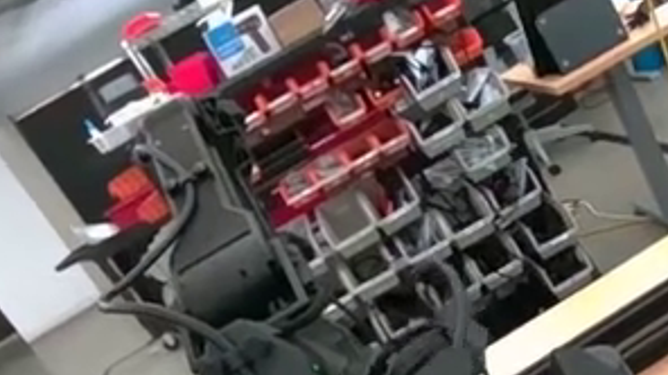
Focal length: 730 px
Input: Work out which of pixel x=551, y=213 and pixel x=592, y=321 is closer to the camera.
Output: Pixel x=592, y=321.
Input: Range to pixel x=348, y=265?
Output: Approx. 2.2 m.
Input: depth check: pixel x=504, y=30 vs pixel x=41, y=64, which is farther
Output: Pixel x=41, y=64.
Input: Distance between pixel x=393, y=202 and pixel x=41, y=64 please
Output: Approx. 3.6 m.
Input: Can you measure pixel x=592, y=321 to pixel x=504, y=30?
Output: Approx. 1.9 m.
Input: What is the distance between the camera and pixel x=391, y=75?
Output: Approx. 2.1 m.
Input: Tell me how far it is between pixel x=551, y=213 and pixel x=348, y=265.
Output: Approx. 0.7 m.
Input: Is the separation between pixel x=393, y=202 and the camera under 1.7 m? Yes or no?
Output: No.
